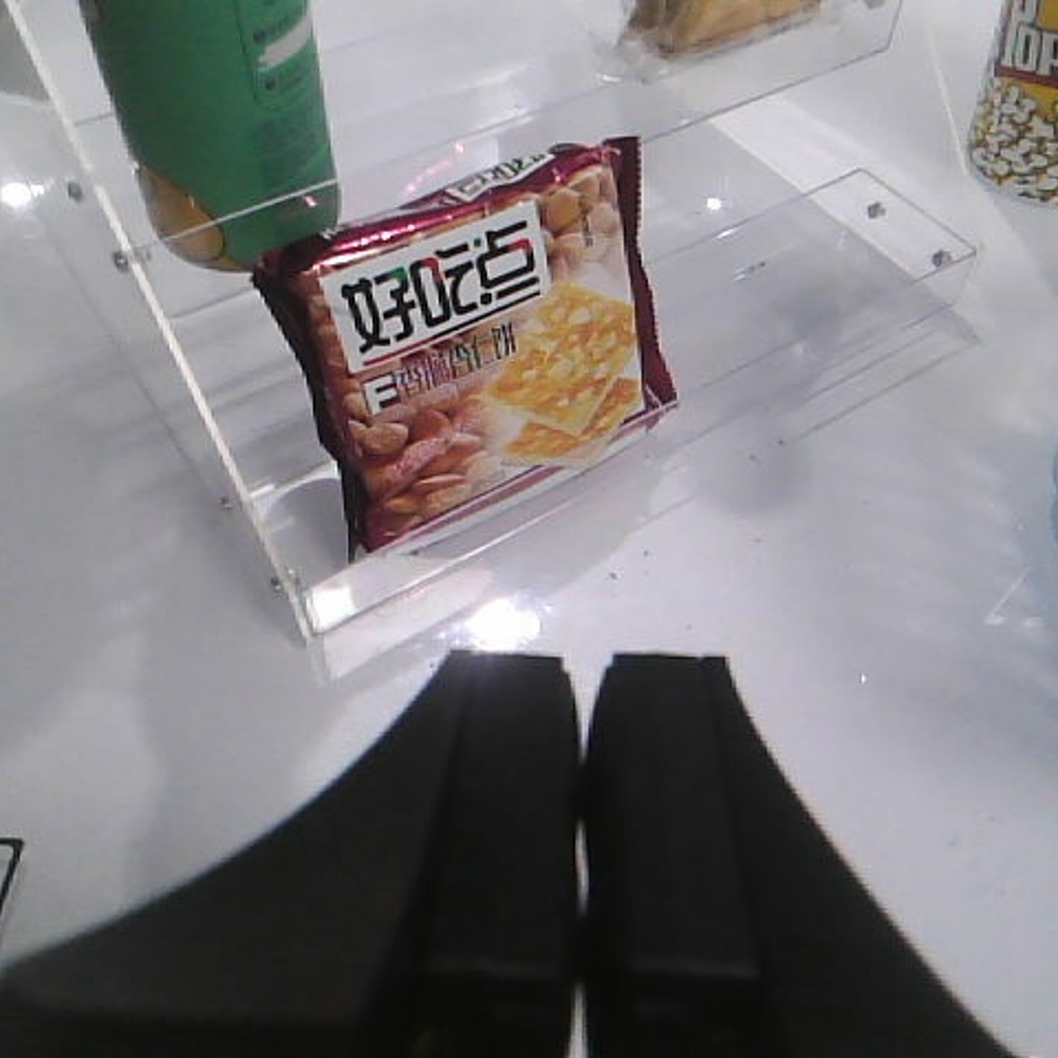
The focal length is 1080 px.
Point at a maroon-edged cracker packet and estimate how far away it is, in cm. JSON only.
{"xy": [468, 329], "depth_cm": 36.8}
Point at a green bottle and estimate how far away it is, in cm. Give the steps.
Position in the image: (214, 78)
Edges: (126, 140), (325, 111)
Size in pixels = sqrt((325 - 126)**2 + (140 - 111)**2) = 201 px
Physical size ~ 6.1 cm
Depth = focal length * physical size / size in pixels = 1080 * 6.1 / 201 = 32.8 cm
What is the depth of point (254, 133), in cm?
33.3
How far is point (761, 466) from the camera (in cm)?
45.4
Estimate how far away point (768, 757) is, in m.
0.095
